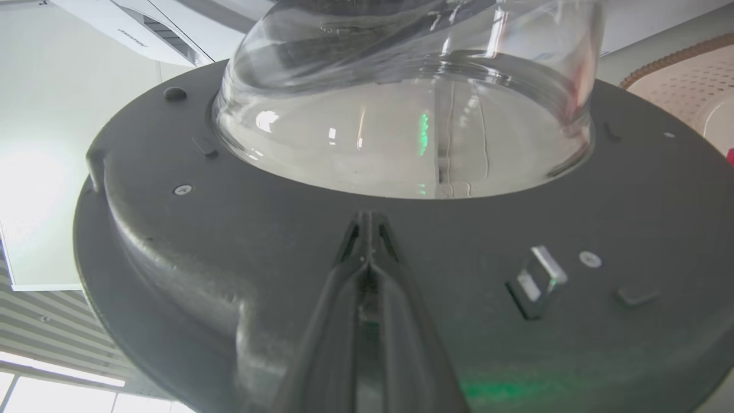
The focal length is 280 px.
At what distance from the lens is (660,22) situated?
1.217 ft

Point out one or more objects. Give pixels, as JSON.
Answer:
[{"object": "glass bowl", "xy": [401, 127]}, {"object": "inner latch", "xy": [536, 279]}]

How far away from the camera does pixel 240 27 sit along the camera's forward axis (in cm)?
37.9

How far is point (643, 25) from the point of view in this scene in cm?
37.9

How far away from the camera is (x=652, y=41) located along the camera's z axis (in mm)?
430
